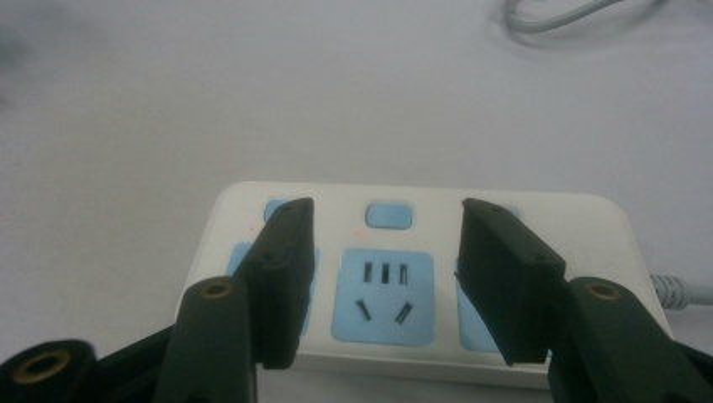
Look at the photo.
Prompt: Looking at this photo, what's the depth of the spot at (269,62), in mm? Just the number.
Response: 259

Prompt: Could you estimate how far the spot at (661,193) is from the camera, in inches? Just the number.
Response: 7.2

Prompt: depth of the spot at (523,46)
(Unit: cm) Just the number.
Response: 25.7

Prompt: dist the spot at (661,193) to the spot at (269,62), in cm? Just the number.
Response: 24.7

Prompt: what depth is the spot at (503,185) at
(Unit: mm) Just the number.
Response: 190

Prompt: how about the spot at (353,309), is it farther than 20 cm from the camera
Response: No

